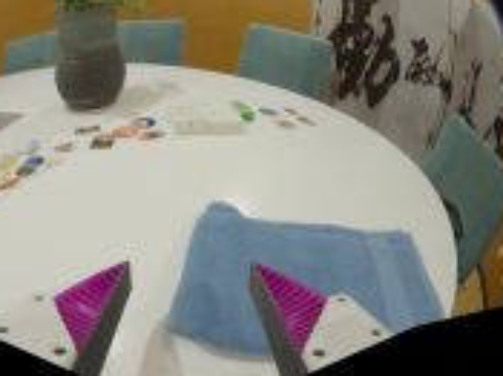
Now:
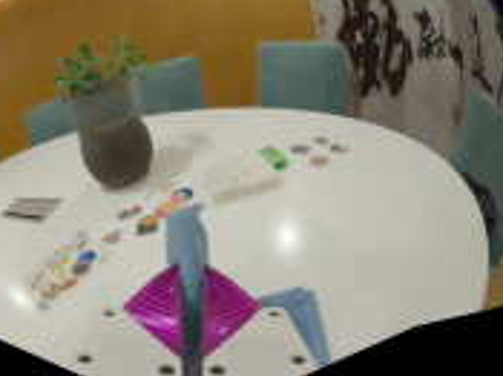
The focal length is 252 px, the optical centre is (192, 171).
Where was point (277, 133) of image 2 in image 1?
[248, 96]
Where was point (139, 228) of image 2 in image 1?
[93, 142]
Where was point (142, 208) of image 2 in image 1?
[101, 127]
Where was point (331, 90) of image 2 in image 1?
[309, 81]
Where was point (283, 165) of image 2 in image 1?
[249, 117]
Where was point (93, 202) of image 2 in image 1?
[53, 119]
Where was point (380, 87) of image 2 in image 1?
[358, 94]
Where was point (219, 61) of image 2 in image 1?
[206, 37]
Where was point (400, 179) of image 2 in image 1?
[365, 158]
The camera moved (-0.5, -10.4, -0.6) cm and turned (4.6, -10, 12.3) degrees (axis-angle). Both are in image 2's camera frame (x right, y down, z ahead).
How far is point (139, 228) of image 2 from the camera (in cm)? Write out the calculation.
Same point in image 1: (93, 142)
Lens distortion: too large to triangulate
Estimated depth ~ 52.1 cm
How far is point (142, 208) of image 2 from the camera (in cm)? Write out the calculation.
Same point in image 1: (101, 127)
Lens distortion: too large to triangulate
Estimated depth ~ 58.3 cm
